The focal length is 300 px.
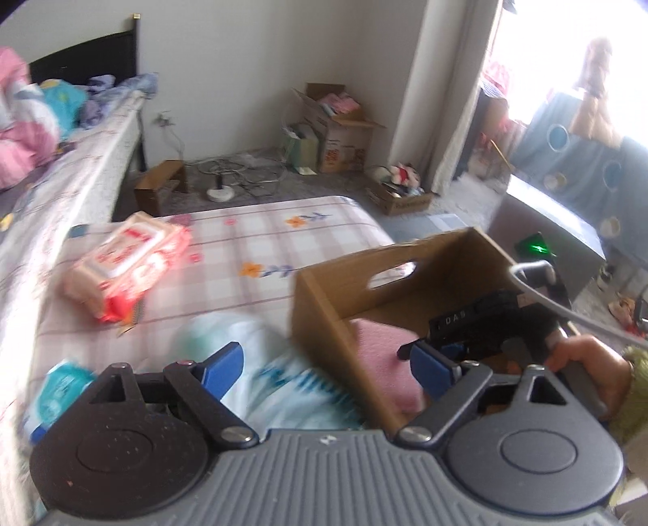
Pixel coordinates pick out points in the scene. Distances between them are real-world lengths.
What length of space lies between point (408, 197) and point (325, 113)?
66.8 cm

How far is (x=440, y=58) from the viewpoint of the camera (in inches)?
47.10

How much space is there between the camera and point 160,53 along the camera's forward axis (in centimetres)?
113.5

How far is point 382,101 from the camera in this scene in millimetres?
1485

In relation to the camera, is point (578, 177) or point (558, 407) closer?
point (558, 407)

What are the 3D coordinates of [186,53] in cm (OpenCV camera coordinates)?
(-79.1, -124.0, 120.3)

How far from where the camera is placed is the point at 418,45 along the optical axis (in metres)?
1.117

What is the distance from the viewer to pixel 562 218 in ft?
3.345

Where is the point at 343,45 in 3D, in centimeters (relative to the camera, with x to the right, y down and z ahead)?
(9.5, -145.6, 150.0)

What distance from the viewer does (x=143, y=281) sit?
0.361 meters

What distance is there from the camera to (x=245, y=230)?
51.0 cm

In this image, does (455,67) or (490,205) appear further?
(490,205)

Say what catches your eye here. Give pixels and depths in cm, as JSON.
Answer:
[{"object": "blurred pale blue soft pack", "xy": [279, 376], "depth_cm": 22.4}, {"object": "checked mattress", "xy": [251, 242], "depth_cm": 48.9}, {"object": "red-and-white tissue pack", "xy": [125, 267], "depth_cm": 33.9}]

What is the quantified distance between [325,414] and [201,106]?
6.066 feet

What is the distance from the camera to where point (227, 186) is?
149.1cm

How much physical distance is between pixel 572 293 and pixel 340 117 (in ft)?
4.899

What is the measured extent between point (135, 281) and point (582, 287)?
60.45 inches
